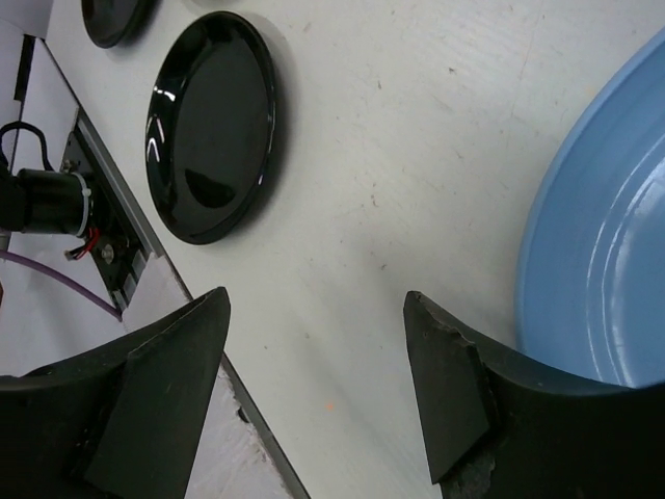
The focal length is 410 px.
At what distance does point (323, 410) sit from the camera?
22.5 cm

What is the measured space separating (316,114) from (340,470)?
195mm

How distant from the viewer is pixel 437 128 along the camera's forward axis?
18.0 cm

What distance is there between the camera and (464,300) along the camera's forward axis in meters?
0.173

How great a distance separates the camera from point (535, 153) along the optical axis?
6.08 inches

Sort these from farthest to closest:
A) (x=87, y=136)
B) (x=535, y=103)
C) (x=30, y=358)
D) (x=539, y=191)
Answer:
(x=30, y=358) → (x=87, y=136) → (x=535, y=103) → (x=539, y=191)

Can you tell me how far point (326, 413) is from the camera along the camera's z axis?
0.735 feet

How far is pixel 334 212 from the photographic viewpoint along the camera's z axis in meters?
0.219

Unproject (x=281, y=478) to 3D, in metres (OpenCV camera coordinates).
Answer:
(-0.031, 0.135, 0.245)

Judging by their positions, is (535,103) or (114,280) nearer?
(535,103)

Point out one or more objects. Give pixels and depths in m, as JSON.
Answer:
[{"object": "black plate", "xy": [213, 125], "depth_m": 0.280}, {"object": "light blue plate", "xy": [603, 260], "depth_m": 0.135}]

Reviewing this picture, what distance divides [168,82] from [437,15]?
0.206 meters

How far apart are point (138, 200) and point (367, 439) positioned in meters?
0.290

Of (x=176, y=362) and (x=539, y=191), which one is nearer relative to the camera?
(x=176, y=362)

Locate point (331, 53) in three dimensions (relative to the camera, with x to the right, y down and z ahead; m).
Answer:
(0.000, -0.109, 0.219)

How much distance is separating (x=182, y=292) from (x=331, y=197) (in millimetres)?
168

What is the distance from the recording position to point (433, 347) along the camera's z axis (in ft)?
0.351

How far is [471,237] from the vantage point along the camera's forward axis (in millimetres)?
171
